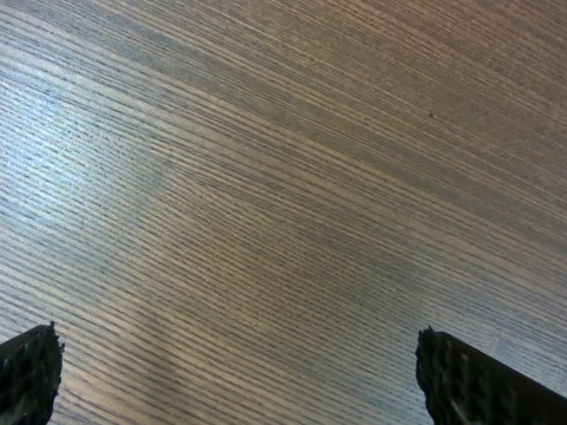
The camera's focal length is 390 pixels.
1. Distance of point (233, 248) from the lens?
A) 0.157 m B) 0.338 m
A
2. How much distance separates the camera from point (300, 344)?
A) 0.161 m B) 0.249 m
A
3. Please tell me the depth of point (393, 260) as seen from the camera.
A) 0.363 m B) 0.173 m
B
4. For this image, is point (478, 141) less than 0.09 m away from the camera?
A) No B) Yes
A
